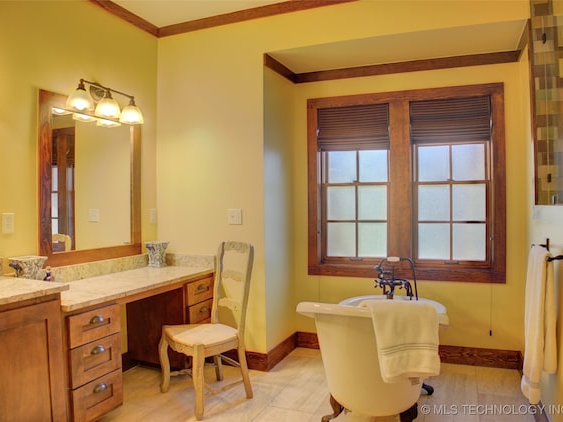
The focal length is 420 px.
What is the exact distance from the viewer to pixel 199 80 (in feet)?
11.1

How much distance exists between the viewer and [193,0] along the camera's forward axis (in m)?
3.01

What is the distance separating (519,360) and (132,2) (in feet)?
12.9

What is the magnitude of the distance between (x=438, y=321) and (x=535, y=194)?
138 centimetres

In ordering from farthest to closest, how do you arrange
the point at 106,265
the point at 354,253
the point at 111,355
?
the point at 354,253 → the point at 106,265 → the point at 111,355

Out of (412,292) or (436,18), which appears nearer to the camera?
(436,18)

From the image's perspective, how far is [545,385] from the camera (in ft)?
7.18

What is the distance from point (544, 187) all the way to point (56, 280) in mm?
3182

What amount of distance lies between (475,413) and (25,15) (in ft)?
11.9

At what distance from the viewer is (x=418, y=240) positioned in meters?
3.53

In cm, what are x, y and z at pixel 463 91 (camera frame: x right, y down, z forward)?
(145, -95, 331)

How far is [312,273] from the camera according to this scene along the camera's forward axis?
3756mm

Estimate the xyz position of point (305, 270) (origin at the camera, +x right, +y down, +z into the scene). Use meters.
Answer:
(0.22, 0.54, 3.78)

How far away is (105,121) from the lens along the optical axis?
3.02 meters

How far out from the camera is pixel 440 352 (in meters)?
3.36

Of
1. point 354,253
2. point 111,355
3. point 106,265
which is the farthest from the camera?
point 354,253

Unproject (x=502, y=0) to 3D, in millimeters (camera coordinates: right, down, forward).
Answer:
(1405, -1339, 2639)

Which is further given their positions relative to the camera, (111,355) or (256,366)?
(256,366)

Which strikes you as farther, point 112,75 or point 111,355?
point 112,75

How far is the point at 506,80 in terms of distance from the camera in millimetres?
3215

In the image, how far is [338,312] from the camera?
203cm

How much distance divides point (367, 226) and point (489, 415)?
1.68 meters

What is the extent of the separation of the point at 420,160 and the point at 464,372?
1.71 metres
